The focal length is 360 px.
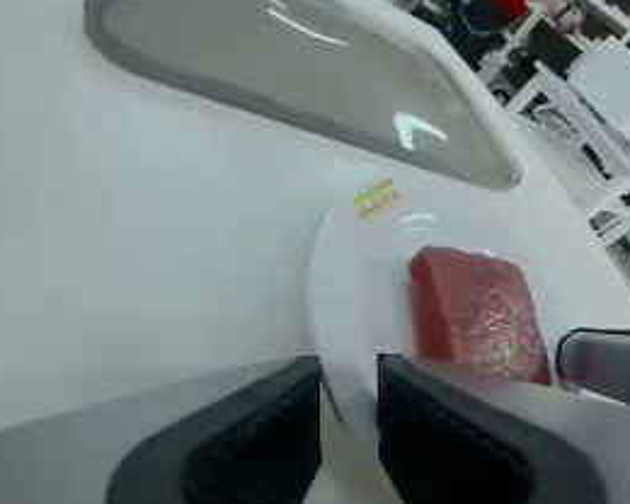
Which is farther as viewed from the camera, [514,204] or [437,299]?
[514,204]

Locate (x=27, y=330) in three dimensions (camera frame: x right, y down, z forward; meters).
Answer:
(-0.083, 0.026, 0.096)

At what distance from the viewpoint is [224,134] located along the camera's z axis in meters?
0.172

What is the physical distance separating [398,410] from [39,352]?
0.333ft

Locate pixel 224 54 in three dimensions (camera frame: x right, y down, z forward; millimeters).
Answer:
(-59, -120, 203)

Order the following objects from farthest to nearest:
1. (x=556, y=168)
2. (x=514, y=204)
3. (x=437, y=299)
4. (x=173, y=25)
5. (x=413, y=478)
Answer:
(x=556, y=168) → (x=514, y=204) → (x=173, y=25) → (x=437, y=299) → (x=413, y=478)

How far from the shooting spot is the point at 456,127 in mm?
316

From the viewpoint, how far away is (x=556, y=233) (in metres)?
0.303

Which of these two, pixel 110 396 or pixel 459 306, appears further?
pixel 459 306

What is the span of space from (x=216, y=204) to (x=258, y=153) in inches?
1.61

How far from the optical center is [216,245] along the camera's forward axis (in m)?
0.141

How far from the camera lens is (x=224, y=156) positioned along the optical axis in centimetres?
16.5

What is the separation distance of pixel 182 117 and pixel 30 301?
10.6 centimetres

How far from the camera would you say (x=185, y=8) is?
8.24 inches

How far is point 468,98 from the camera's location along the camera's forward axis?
37.4 cm

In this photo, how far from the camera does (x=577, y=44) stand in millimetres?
2436

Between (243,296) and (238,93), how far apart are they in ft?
0.370

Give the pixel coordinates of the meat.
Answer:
(480,316)
